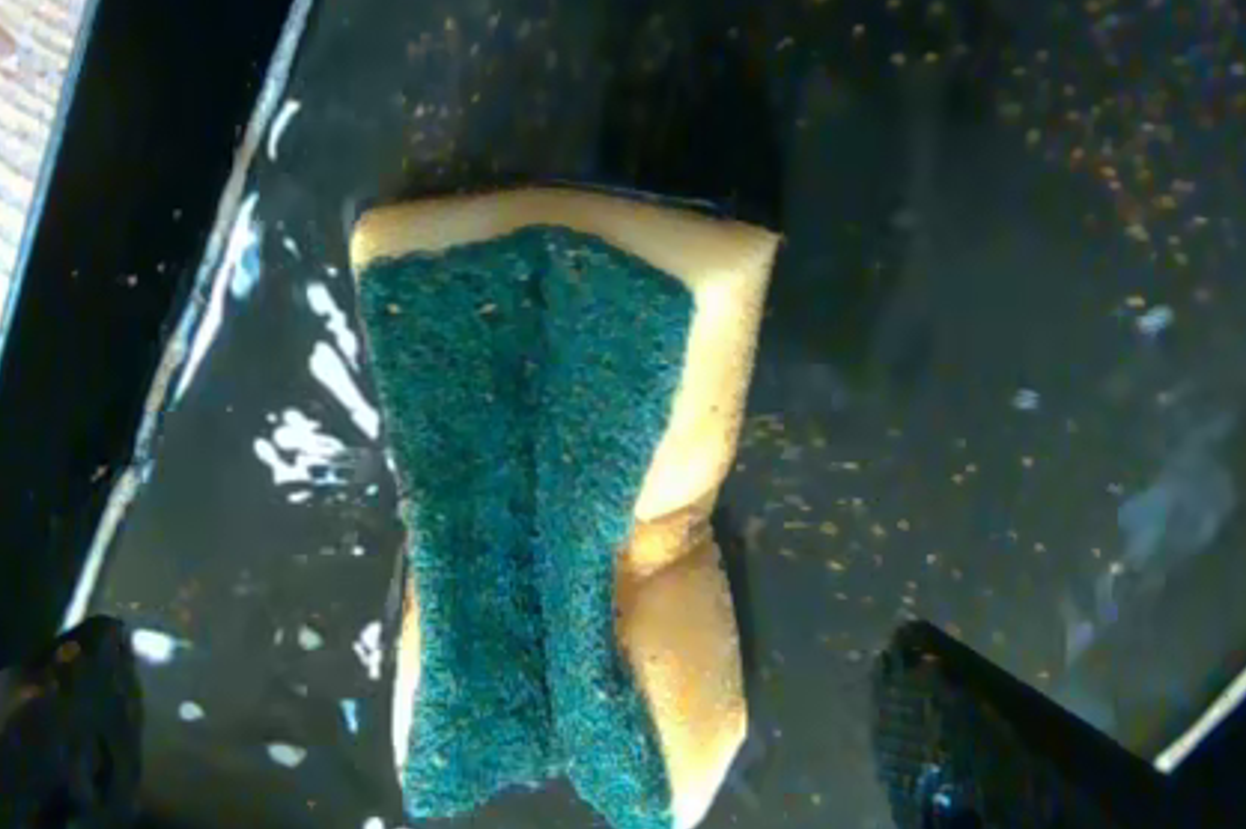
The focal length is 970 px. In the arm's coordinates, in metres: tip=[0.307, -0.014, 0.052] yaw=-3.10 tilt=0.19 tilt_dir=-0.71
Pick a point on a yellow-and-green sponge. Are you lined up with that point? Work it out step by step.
Yellow-and-green sponge: pixel (558, 535)
Where the gripper would land: (528, 551)
Gap right in the image ≈ 0.003 m
Gap up in the image ≈ 0.003 m
Image right, in the arm's axes = (cos(yaw), sin(yaw)) = (cos(-3.10), sin(-3.10)) = (-0.999, -0.042)
Image up, in the arm's axes = (-sin(yaw), cos(yaw)) = (0.042, -0.999)
Move = gap right · image right + gap up · image up = 0.003 · (-0.999, -0.042) + 0.003 · (0.042, -0.999) = (-0.003, -0.003) m
New position = tip + move = (0.307, -0.014) + (-0.003, -0.003) = (0.304, -0.017) m
Distance to move = √((-0.003)² + (-0.003)²) = 0.004 m
Lined up (within 0.02 m)? 0.004 < 0.02, so yes
